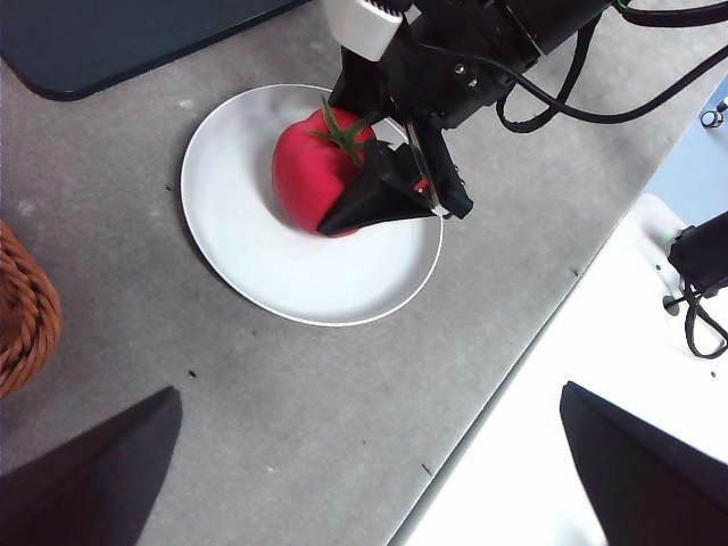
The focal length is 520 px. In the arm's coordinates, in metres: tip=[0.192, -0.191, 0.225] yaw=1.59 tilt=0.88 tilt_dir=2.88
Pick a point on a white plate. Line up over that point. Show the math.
White plate: pixel (345, 281)
Spot straight below the gripper: (261, 481)
Gap right in the image ≈ 0.044 m
Gap up in the image ≈ 0.129 m
Image right, in the arm's axes = (cos(yaw), sin(yaw)) = (cos(1.59), sin(1.59)) = (-0.019, 1.000)
Image up, in the arm's axes = (-sin(yaw), cos(yaw)) = (-1.000, -0.019)
Move = gap right · image right + gap up · image up = 0.044 · (-0.019, 1.000) + 0.129 · (-1.000, -0.019) = (-0.130, 0.042) m
New position = tip + move = (0.192, -0.191) + (-0.130, 0.042) = (0.062, -0.149) m
Distance to move = √((-0.130)² + 0.042²) = 0.137 m
Lined up before moving (within 0.02 m)? 0.137 ≥ 0.02, so no
